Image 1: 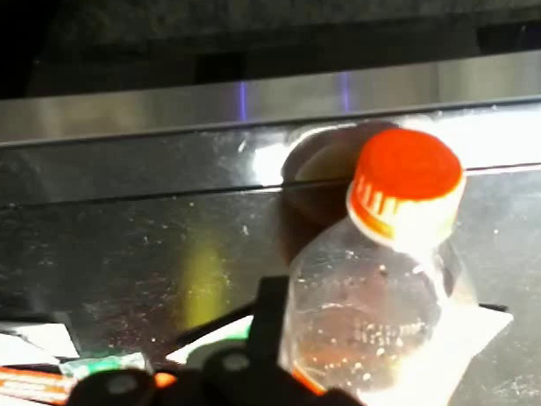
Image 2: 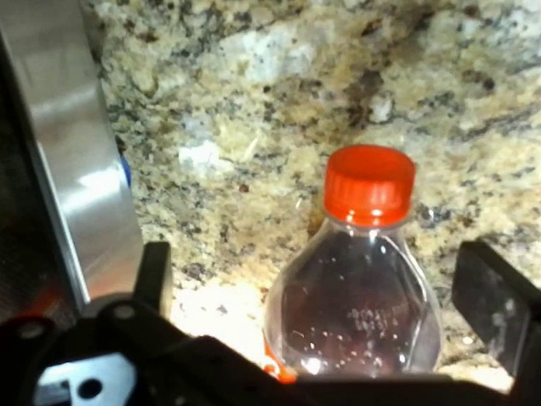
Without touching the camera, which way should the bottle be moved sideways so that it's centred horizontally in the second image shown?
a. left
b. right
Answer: a.
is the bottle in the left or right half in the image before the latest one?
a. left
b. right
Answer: b.
